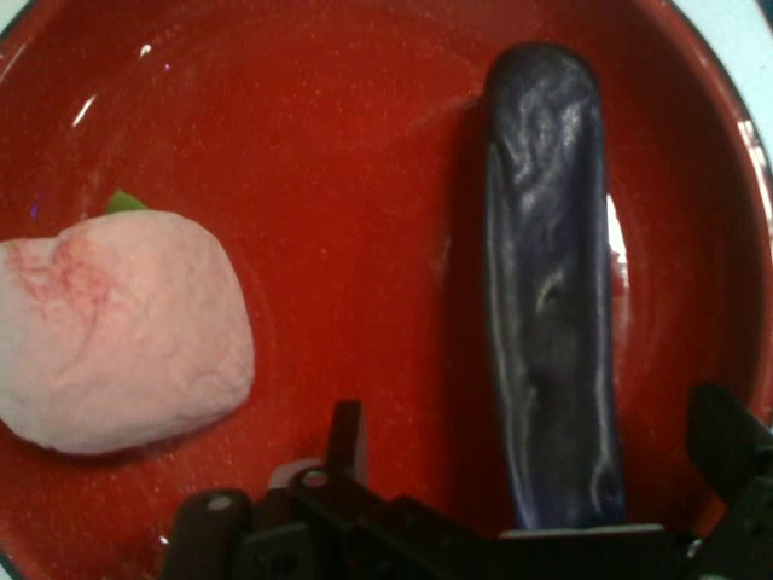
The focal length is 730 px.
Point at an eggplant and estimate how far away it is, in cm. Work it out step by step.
Location: (546, 244)
Endpoints: (486, 289), (609, 282)
Apparent size = √((609 − 486)² + (289 − 282)²) = 123 px
Actual size ≈ 3.3 cm
Distance from the camera = focal length × actual size / apparent size = 730 × 3.3 / 123 = 19.6 cm
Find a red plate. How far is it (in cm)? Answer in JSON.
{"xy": [309, 129], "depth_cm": 24.1}
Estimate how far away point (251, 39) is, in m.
0.243
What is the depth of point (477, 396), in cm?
23.2
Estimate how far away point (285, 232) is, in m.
0.237
